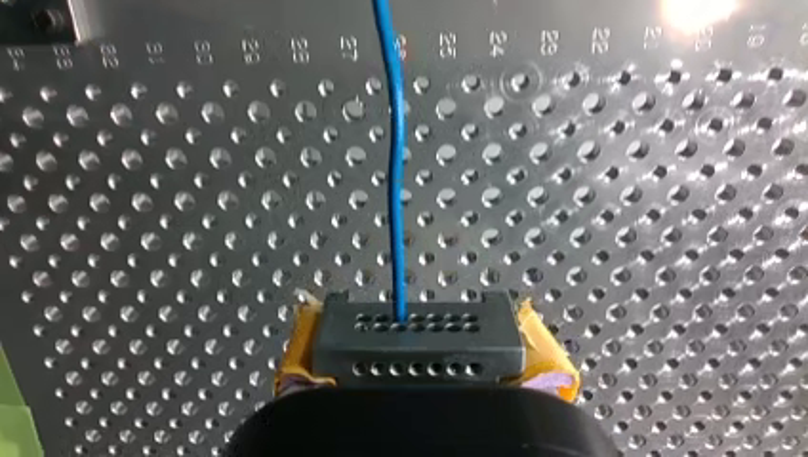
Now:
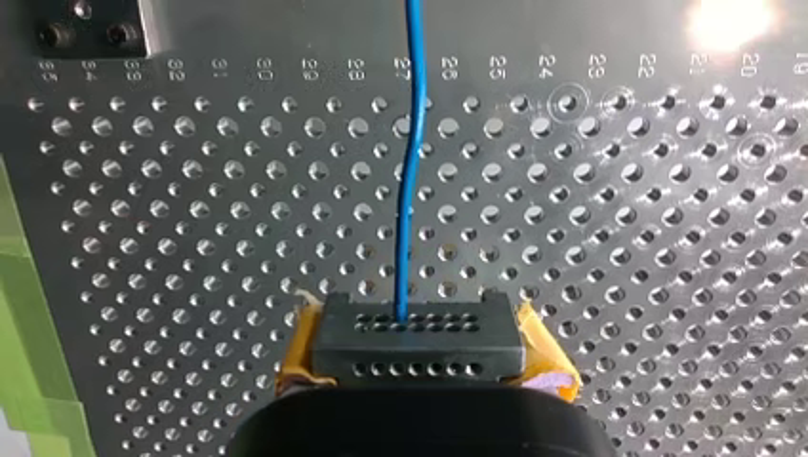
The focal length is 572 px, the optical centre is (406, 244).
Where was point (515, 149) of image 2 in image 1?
[469, 130]
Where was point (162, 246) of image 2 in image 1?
[105, 242]
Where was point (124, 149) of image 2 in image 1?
[59, 141]
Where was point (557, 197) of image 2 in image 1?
[514, 178]
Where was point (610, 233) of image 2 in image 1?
[570, 214]
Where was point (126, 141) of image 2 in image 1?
[60, 133]
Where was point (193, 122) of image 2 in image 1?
[130, 111]
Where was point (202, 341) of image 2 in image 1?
[153, 339]
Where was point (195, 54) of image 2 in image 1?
[128, 38]
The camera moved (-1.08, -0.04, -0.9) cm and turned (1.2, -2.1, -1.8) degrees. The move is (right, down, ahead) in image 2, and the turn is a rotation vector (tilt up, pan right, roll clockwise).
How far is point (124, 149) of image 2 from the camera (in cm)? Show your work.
Same point in image 1: (59, 141)
Lens distortion: small
Without the rotation = (59, 141) rotated by (-1.2, 2.1, 1.8) degrees = (91, 145)
Parallax in x = 91 - 124 = -33 px
Pixels from centre = 91 - 406 = -315 px
Depth = (focal length × move right - pixels from centre × move ahead) / parallax = (572 × (-1.08) - (-315) × (-0.9)) / (-33) = (-617.76 - 283.5) / (-33) = -901.26 / (-33) = 27.3 cm
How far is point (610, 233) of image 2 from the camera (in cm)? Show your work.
Same point in image 1: (570, 214)
Lens distortion: small
Without the rotation = (570, 214) rotated by (-1.2, 2.1, 1.8) degrees = (593, 231)
Parallax in x = 593 - 610 = -17 px
Pixels from centre = 593 - 406 = 187 px
Depth = (focal length × move right - pixels from centre × move ahead) / parallax = (572 × (-1.08) - 187 × (-0.9)) / (-17) = (-617.76 - (-168.3)) / (-17) = -449.46 / (-17) = 26.4 cm
